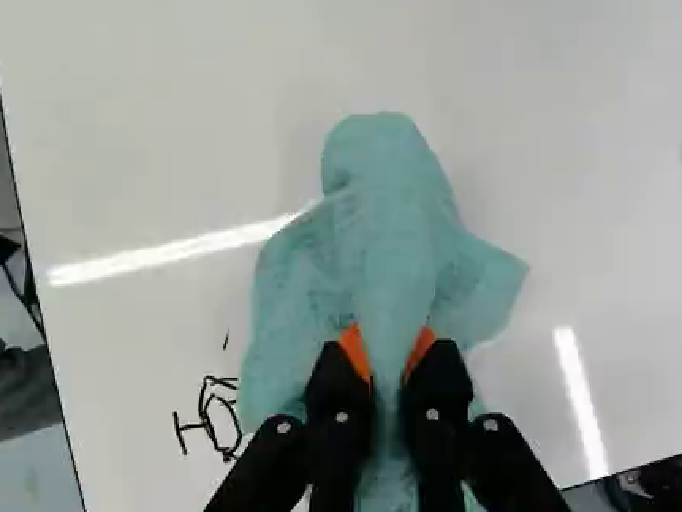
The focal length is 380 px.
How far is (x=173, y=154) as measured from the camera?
10.62 inches

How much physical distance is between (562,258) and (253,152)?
0.721 feet

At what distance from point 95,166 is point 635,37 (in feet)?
1.262

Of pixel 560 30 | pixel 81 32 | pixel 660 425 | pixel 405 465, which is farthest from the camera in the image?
pixel 81 32

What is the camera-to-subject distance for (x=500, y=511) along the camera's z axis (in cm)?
10.2

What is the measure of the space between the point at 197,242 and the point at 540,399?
0.815 ft

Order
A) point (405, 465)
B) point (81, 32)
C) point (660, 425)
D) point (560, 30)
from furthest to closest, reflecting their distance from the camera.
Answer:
1. point (81, 32)
2. point (560, 30)
3. point (660, 425)
4. point (405, 465)

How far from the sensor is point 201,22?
276 millimetres

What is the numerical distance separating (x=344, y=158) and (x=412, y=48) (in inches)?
5.62

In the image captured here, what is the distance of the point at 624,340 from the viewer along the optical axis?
22.9 cm

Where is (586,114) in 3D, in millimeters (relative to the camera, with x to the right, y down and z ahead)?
(170, -99, 245)

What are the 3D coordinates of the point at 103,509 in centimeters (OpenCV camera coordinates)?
(-15.1, 16.3, 25.5)

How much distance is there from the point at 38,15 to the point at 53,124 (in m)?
0.081

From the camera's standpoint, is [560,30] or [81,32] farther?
[81,32]

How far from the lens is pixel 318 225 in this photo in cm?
17.1

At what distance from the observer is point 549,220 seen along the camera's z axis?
241mm

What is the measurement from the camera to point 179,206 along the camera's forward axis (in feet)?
0.874

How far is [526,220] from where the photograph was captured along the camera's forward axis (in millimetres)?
243

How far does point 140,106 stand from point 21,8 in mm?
114

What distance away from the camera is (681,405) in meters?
0.221

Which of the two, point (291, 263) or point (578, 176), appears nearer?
point (291, 263)

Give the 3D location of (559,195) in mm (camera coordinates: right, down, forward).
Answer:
(149, -42, 242)

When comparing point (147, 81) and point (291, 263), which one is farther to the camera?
point (147, 81)
